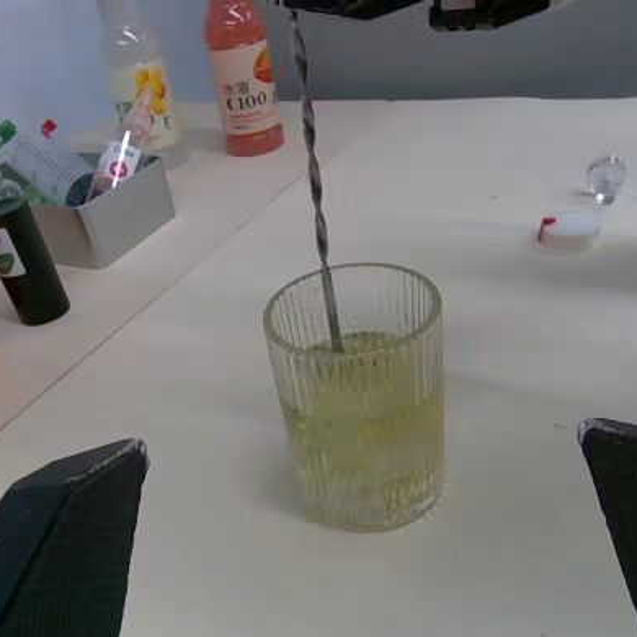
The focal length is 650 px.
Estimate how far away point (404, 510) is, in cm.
27.8
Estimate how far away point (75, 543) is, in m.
0.07
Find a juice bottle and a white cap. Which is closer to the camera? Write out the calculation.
Juice bottle: at (234, 28), depth ≈ 61.6 cm
White cap: at (572, 229), depth ≈ 43.5 cm
Depths: 43.5 < 61.6
Answer: white cap
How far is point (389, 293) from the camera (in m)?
0.27
